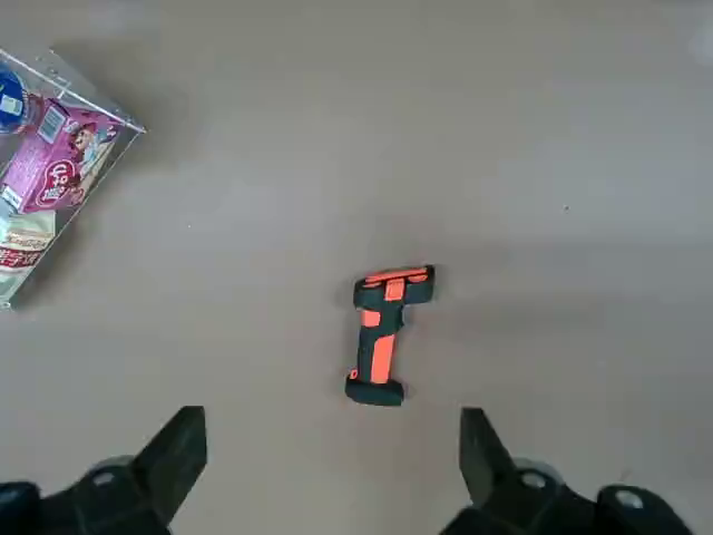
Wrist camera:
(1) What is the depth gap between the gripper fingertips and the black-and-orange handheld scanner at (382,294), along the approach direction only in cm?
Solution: 38.1
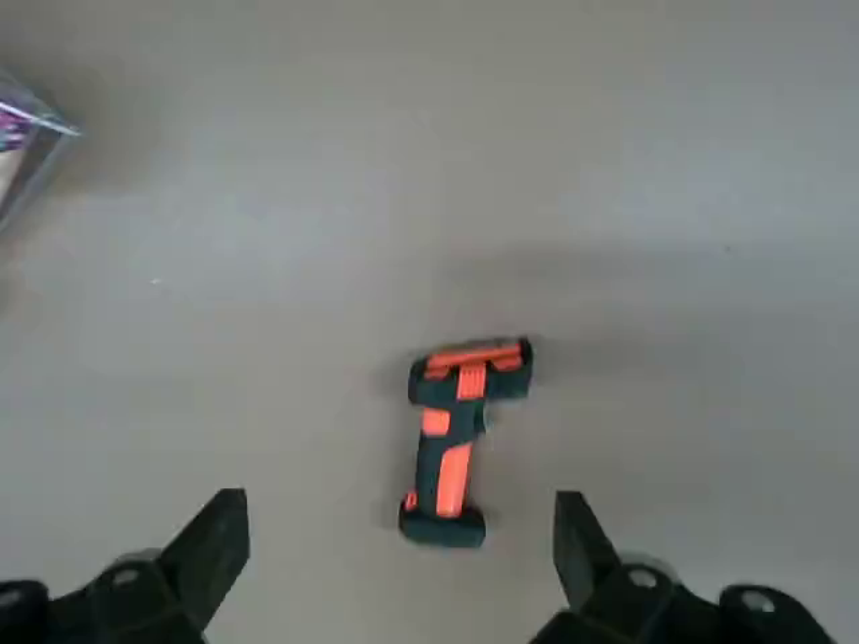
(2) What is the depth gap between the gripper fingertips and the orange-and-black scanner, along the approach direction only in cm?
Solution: 26.0
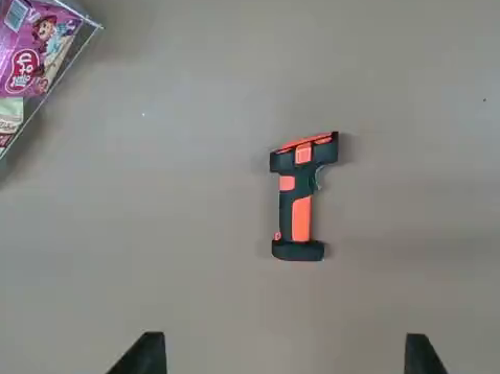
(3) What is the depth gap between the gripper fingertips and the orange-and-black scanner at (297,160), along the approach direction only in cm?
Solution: 40.4
